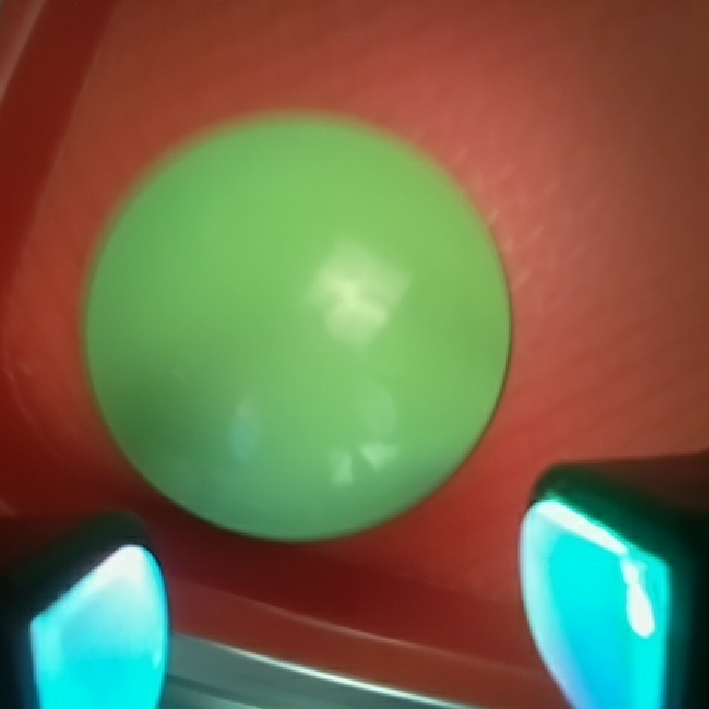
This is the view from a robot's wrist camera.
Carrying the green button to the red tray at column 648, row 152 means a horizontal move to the right in the frame.
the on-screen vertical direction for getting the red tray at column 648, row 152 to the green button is down
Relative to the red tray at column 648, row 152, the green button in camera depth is closer.
